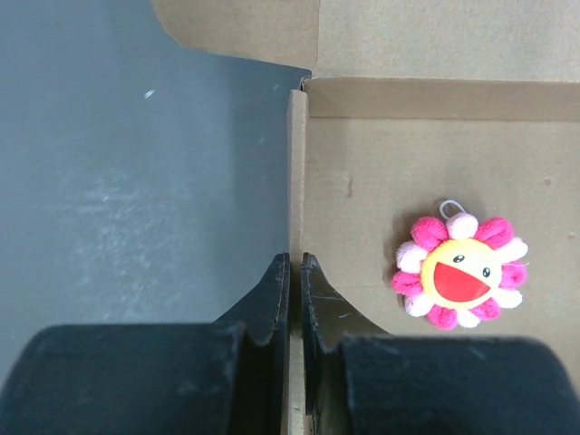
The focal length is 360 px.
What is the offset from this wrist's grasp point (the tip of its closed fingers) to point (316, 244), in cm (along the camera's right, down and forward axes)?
(1.1, -0.5, 4.4)

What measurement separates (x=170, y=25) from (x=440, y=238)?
0.152 metres

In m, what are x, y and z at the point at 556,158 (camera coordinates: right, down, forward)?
(0.143, -0.033, 0.191)

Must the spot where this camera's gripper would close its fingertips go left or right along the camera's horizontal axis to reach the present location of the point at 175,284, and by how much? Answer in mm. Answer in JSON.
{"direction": "left", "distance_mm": 66}

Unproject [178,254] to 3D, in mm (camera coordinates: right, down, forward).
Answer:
(-62, 19, 191)

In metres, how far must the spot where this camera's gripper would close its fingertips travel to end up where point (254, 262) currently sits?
0.051

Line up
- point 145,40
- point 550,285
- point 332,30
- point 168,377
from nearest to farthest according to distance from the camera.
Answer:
point 168,377
point 332,30
point 145,40
point 550,285

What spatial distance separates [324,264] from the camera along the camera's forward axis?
195 millimetres

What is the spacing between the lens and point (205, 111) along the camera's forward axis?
0.179 m

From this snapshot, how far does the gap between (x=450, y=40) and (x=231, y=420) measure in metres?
0.132

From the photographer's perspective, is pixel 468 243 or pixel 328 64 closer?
pixel 328 64

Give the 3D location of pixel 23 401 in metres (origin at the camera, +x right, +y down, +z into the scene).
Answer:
(-0.023, 0.016, 0.030)

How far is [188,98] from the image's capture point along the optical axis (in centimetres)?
17.8

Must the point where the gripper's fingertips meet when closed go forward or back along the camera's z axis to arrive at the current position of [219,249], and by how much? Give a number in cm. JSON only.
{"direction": "forward", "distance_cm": 4.3}

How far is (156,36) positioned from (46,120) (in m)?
0.069

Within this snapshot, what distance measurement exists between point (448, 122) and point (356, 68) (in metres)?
0.088

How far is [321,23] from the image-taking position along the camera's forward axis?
4.66 inches

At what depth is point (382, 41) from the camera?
0.120 m

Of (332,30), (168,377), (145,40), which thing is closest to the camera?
(168,377)

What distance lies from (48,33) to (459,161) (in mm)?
216

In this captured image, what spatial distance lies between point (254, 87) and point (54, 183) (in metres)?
0.113

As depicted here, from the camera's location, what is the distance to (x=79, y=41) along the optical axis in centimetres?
16.9

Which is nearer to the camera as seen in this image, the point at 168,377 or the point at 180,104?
the point at 168,377

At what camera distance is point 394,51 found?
0.120 meters

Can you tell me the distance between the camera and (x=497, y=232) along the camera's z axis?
0.175m

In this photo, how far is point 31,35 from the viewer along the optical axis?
0.549 feet

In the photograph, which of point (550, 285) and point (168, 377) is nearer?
point (168, 377)
